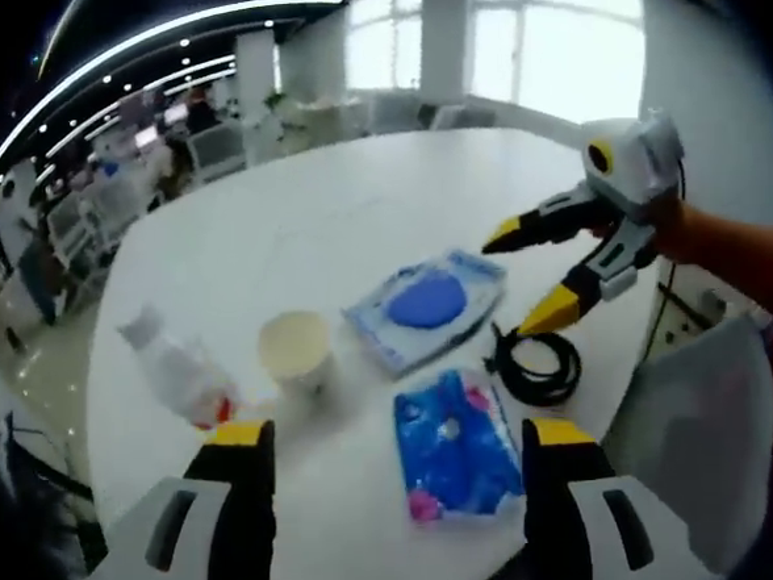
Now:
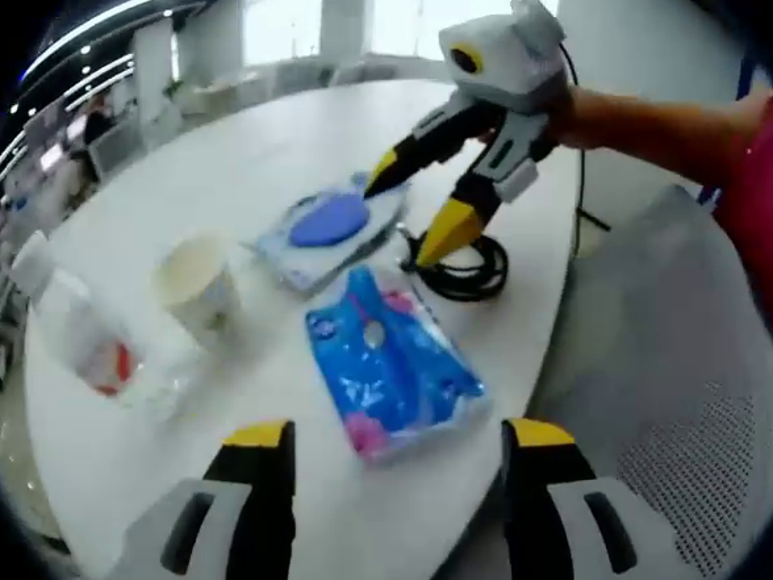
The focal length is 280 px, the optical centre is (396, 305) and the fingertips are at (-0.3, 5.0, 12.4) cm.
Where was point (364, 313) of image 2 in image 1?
[447, 409]
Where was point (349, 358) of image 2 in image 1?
[426, 442]
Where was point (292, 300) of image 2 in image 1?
[383, 377]
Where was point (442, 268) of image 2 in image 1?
[520, 370]
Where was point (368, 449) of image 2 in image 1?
[423, 518]
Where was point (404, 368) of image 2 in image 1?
[468, 461]
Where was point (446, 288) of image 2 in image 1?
[520, 390]
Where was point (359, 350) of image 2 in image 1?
[436, 438]
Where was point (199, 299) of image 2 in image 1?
[304, 376]
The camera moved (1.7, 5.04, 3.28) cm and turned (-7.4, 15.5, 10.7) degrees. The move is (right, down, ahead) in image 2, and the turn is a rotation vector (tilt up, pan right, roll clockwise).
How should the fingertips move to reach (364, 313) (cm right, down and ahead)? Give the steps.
In image 1: (447, 409)
Lens distortion: too large to triangulate
Depth: about 20.7 cm
Right of the camera = (x - centre x) * depth / focal length = (364 - 396) * 20.7 / 280 = -2.4 cm
Down from the camera = (y - centre y) * depth / focal length = (313 - 305) * 20.7 / 280 = 0.6 cm
From the fingertips = (right, down, depth) - fingertips = (-2.4, 0.6, 20.7) - (-0.3, 5.0, 12.4) = (-2.1, -4.4, 8.3) cm
If I closed now, would that point be between the fingertips? no
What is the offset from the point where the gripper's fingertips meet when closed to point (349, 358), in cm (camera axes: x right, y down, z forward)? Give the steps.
In image 1: (426, 442)
Lens distortion: too large to triangulate
Depth: about 19.6 cm
Right of the camera = (x - centre x) * depth / focal length = (349 - 396) * 19.6 / 280 = -3.3 cm
Down from the camera = (y - centre y) * depth / focal length = (358 - 305) * 19.6 / 280 = 3.7 cm
From the fingertips = (right, down, depth) - fingertips = (-3.3, 3.7, 19.6) - (-0.3, 5.0, 12.4) = (-3.0, -1.3, 7.2) cm
If I closed now, would that point be between the fingertips? no
